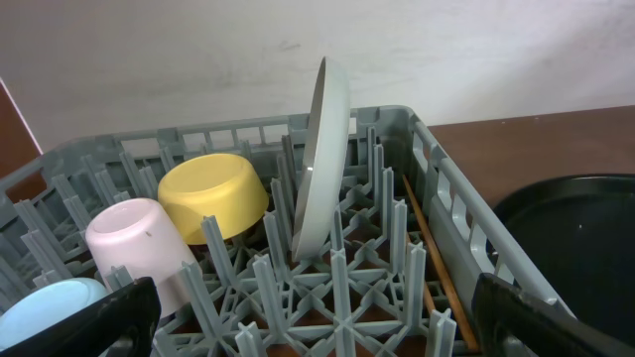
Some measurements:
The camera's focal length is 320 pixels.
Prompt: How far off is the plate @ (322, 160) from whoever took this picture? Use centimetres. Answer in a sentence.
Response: Its depth is about 21.1 cm.

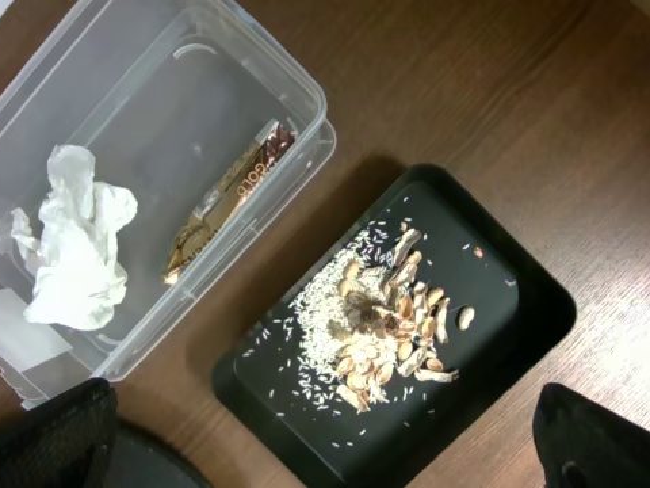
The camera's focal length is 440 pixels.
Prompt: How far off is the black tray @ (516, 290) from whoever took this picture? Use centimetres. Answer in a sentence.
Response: Its depth is about 39.4 cm.

